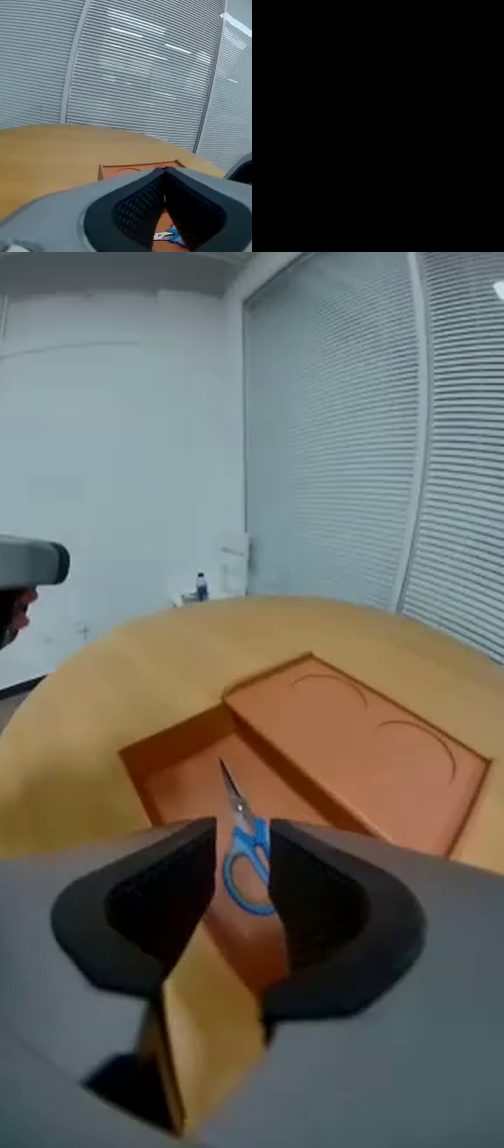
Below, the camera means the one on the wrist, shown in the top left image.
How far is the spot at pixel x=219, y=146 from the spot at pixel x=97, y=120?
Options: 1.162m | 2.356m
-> 1.162m
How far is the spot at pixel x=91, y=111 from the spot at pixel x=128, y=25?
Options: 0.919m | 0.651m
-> 0.651m
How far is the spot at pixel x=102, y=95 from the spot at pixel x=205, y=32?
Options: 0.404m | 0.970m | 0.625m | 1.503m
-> 0.970m
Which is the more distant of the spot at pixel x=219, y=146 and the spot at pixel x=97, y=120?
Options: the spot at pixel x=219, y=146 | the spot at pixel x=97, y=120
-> the spot at pixel x=219, y=146
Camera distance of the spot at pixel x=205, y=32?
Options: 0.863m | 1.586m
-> 0.863m
